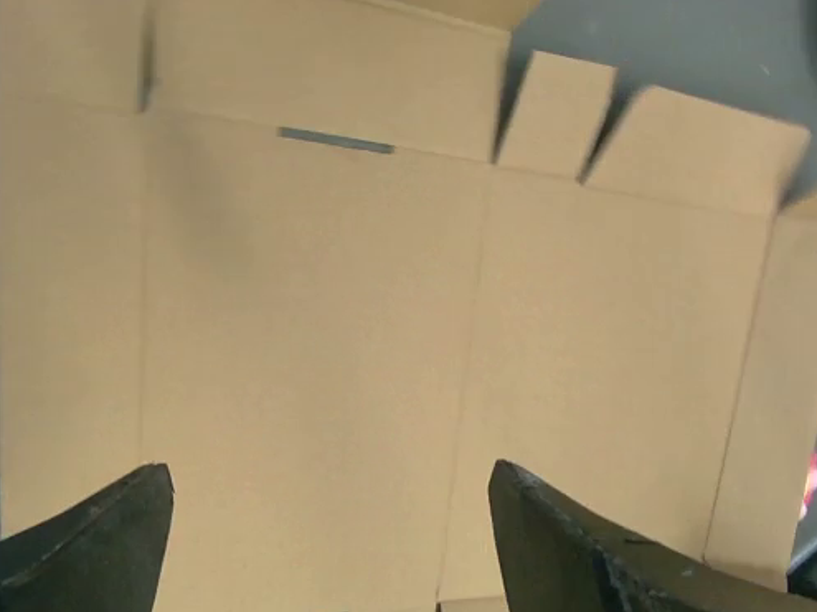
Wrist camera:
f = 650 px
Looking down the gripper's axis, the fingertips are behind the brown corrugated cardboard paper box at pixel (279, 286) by 16 centimetres.
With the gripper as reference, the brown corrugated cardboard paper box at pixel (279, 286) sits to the left.
